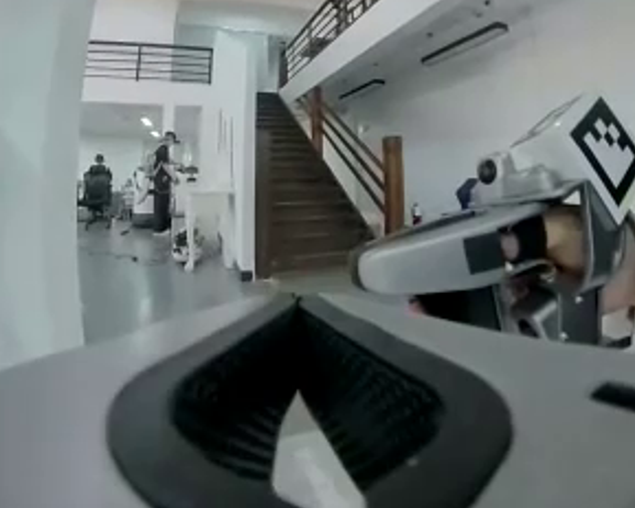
Q1. What's the front-to-back distance from the point at (297, 317) to the point at (119, 9), relative to the camera (m)? Number only.
A1. 4.4

Q2. What's the front-to-back distance from the point at (139, 293) to the point at (341, 269), relative to the camera (m)? Number only.
A2. 0.6

Q3. What's the front-to-back distance from the point at (218, 289) to the point at (277, 38), relative to the camera (m)? Number only.
A3. 2.9

